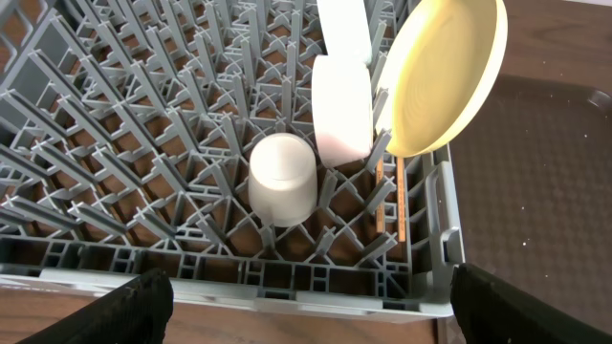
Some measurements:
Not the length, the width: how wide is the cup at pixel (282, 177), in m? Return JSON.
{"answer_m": 0.061}

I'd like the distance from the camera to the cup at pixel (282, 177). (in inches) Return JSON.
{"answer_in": 10.4}

